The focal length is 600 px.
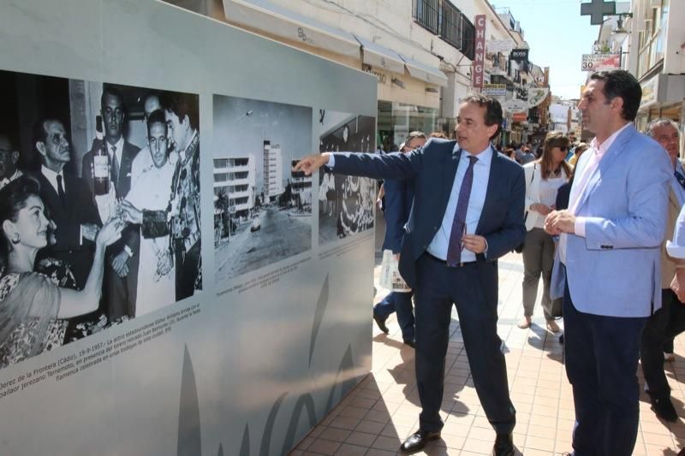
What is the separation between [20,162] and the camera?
1.71 m

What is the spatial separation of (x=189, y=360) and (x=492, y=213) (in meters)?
1.77

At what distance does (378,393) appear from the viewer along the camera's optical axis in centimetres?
440

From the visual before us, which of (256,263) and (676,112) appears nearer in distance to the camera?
(256,263)

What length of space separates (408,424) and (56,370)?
258 centimetres

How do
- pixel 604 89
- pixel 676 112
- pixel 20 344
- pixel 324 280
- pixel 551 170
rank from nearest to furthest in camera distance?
1. pixel 20 344
2. pixel 604 89
3. pixel 324 280
4. pixel 551 170
5. pixel 676 112

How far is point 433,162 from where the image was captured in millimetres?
3377

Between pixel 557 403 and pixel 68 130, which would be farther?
pixel 557 403

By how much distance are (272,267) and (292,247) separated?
230 millimetres

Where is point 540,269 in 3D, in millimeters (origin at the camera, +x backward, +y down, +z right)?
(-5879, 403, 1944)

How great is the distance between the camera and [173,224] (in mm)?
2352

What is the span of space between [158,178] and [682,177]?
3312 mm

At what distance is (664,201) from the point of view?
2670 mm

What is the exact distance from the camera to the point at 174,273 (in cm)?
239

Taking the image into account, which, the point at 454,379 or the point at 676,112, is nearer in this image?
the point at 454,379

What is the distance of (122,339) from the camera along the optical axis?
2.14m

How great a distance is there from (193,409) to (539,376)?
316 cm

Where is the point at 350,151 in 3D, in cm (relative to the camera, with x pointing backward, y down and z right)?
(-400, -51, 5)

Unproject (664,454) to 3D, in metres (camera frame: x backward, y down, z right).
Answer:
(-3.55, 1.34, 1.91)

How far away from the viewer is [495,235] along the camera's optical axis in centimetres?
326

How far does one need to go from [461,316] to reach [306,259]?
932mm

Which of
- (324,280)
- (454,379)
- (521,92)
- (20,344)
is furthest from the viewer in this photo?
(521,92)

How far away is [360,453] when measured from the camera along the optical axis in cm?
353
